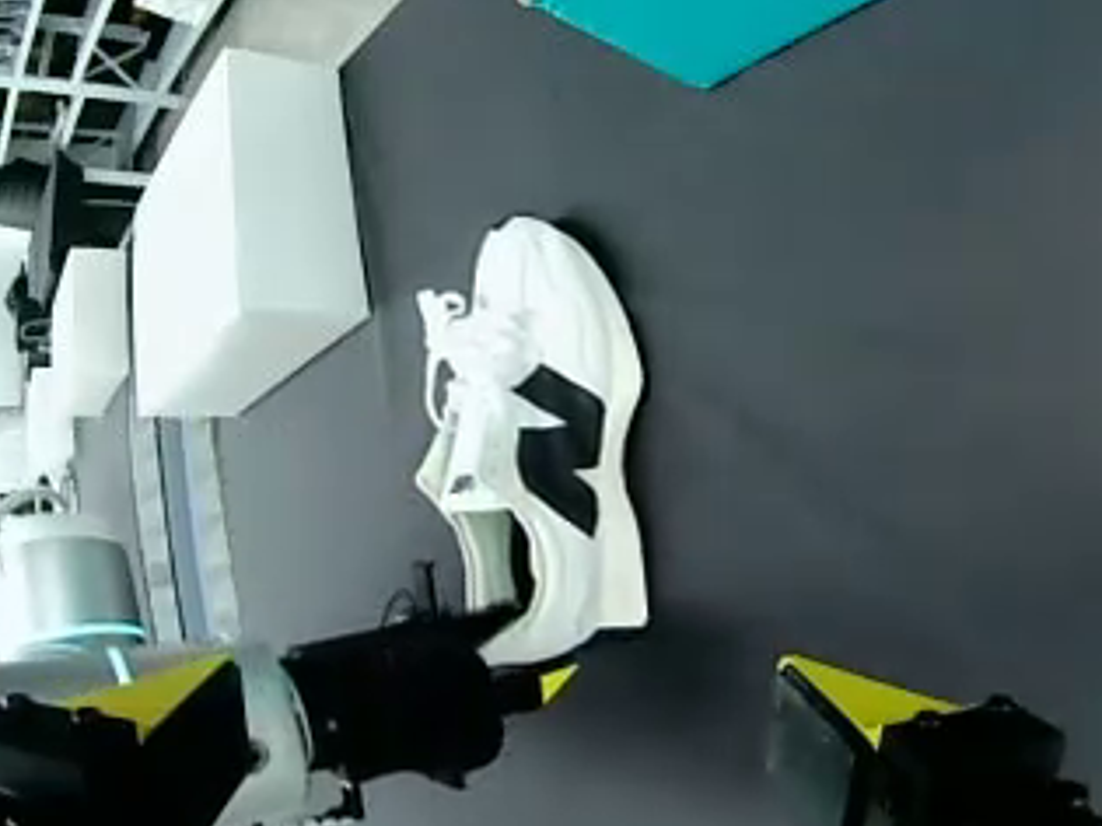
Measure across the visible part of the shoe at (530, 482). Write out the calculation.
Physical size: about 28.1 cm
Edge pixels: (526, 218), (533, 659)
Size in pixels = sqrt((533 - 526)^2 + (659 - 218)^2) = 441 px
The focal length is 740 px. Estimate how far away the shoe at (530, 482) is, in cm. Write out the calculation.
Distance from the camera = focal length * physical size / size in pixels = 740 * 28.1 / 441 = 47.2 cm
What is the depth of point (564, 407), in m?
0.44
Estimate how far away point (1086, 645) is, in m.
0.26
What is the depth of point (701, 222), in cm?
42.8
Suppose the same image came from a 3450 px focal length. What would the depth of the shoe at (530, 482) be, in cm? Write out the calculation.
Distance from the camera = focal length * physical size / size in pixels = 3450 * 28.1 / 441 = 219.8 cm
